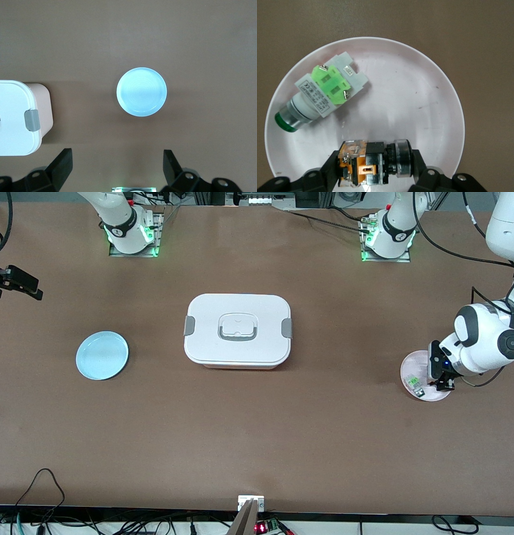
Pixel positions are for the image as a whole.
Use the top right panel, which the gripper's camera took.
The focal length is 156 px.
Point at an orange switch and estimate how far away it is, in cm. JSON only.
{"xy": [366, 165], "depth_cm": 12.8}
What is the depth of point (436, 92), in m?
0.16
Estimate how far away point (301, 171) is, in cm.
15.5
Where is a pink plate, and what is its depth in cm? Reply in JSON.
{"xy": [417, 100], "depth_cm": 16.2}
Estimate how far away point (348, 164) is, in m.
0.13
